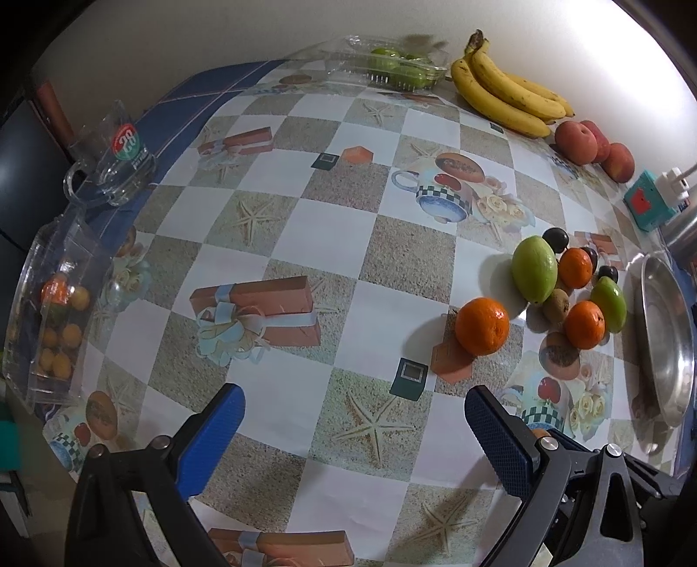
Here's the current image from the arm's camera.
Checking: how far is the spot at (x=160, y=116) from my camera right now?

about 0.281 meters

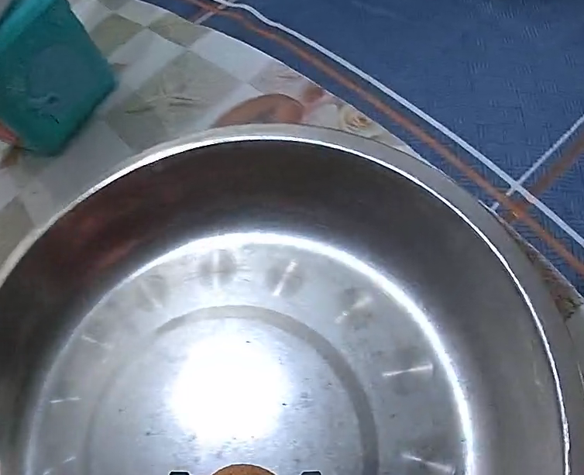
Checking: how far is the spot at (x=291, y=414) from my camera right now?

about 0.149 meters

